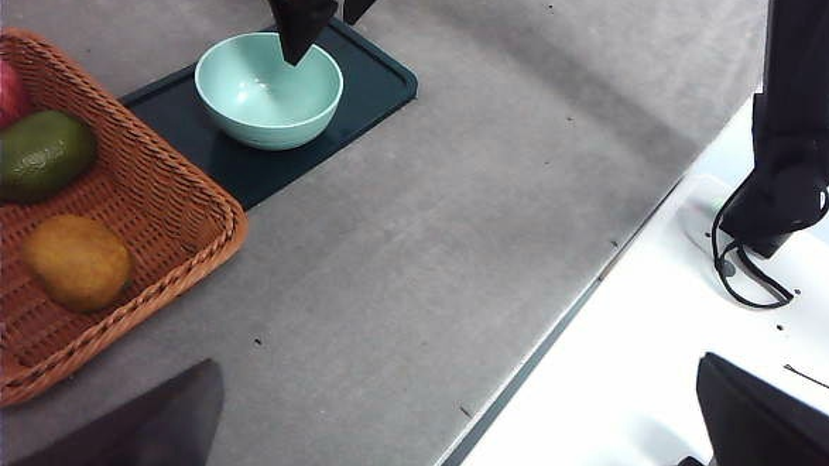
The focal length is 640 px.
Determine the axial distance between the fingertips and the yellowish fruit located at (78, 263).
That'd be 0.278 meters.
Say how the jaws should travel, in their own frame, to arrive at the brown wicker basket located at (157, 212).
It's 0.235 meters to the left, 0.097 meters down and 0.360 meters forward in the gripper's frame.
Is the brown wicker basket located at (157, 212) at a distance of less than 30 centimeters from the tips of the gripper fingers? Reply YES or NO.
NO
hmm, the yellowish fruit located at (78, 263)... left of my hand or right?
Easy: left.
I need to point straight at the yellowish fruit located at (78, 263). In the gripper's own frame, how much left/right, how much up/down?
To line the gripper up with the yellowish fruit located at (78, 263) in its own frame, it should move 0.251 meters to the left and 0.102 meters down.
